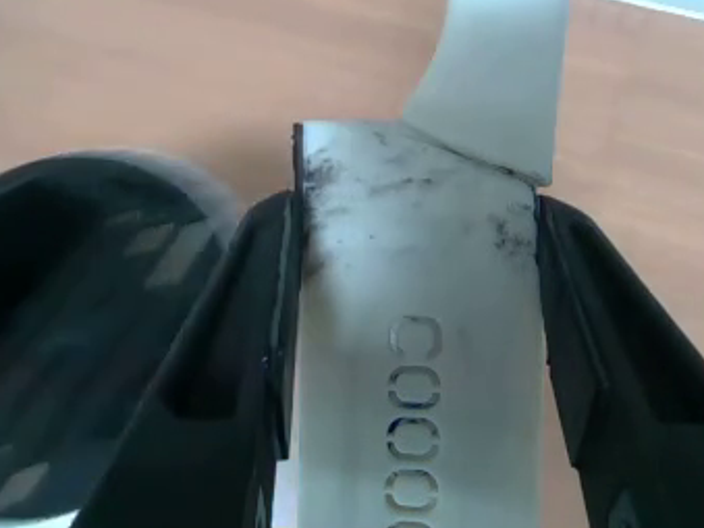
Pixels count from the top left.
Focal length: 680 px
(1) How far does the camera sit from pixel <287, 15>?
Solution: 61.6 centimetres
(2) Depth to pixel <13, 17>, please.
Solution: 63.5 centimetres
(3) Pixel <179, 61> and pixel <314, 431>: which of them is farther from the lens?
Solution: Pixel <179, 61>
(4) depth check: pixel <665, 92> vs pixel <644, 321>, which is farther
Solution: Pixel <665, 92>
(5) how far away is pixel <673, 221> from the camera in this shot
Solution: 48.5 centimetres
(6) Q: distance between pixel <665, 92> and pixel <644, 321>?
Solution: 52.1 centimetres
